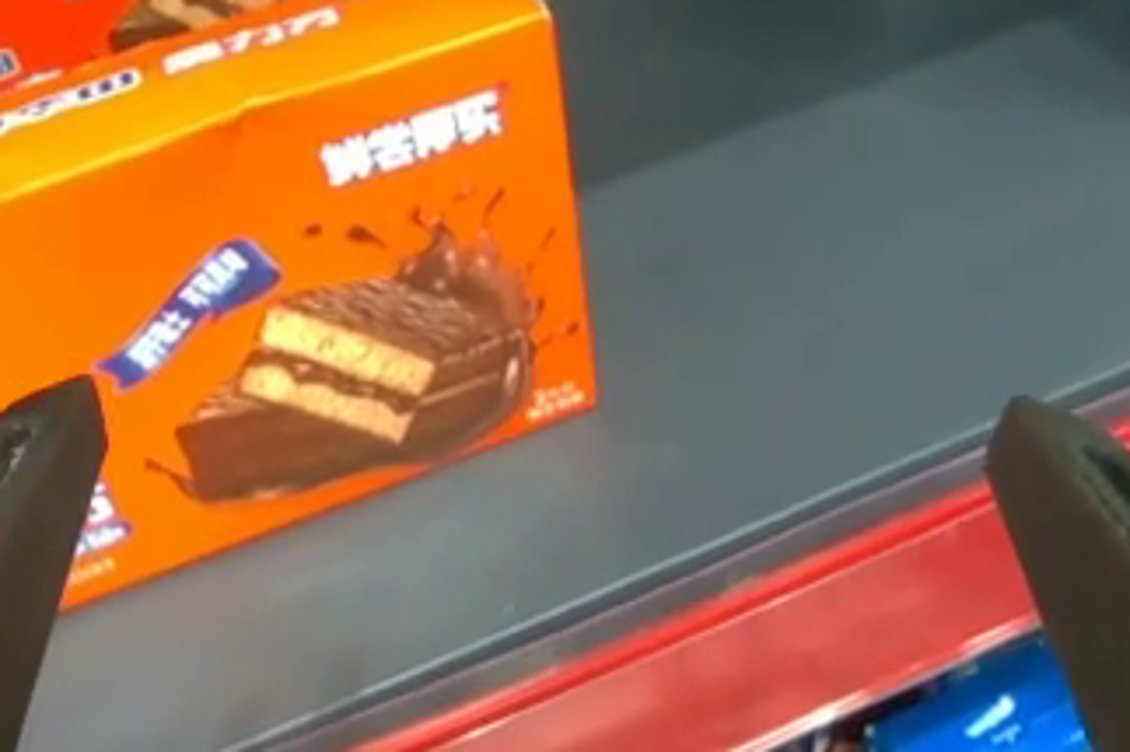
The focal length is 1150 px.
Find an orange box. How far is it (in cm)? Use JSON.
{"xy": [250, 222], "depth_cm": 21.5}
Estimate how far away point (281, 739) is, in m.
0.235
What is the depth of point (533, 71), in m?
0.213
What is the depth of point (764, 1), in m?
0.393
